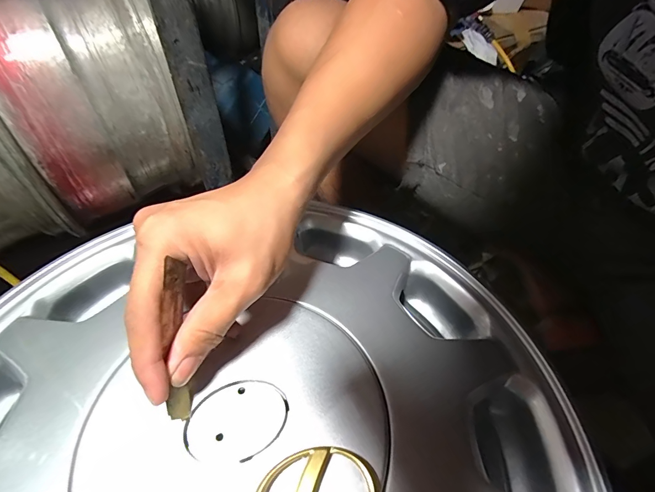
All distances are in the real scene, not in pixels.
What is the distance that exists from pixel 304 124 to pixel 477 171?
23.4cm

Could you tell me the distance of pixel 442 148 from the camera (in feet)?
1.272

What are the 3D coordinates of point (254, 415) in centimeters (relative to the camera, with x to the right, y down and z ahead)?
(-4.3, 10.0, 21.4)

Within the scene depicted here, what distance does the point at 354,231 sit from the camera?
0.351 m

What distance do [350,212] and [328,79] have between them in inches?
5.22

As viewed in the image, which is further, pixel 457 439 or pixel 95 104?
pixel 95 104

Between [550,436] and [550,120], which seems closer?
[550,436]

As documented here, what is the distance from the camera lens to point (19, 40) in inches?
15.88

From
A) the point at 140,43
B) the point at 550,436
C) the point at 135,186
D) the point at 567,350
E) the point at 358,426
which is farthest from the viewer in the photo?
the point at 135,186

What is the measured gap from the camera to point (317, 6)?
340mm

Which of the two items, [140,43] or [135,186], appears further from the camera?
[135,186]

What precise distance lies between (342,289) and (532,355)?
0.146 m

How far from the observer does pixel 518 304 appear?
0.441 m

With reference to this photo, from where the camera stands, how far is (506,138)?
382 millimetres

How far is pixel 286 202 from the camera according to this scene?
21.8 cm

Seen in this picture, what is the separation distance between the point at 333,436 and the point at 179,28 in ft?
1.420

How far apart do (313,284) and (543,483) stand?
0.205 metres

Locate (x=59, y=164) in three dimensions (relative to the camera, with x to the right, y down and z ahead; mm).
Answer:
(-338, -103, 456)

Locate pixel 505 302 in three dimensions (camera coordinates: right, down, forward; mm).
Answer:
(223, 71, 453)

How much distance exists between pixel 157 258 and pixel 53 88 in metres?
0.388

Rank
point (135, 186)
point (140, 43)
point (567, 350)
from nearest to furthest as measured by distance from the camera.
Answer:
point (567, 350) → point (140, 43) → point (135, 186)

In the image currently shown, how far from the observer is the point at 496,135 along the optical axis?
38.1cm

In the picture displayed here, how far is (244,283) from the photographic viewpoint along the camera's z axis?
196 millimetres
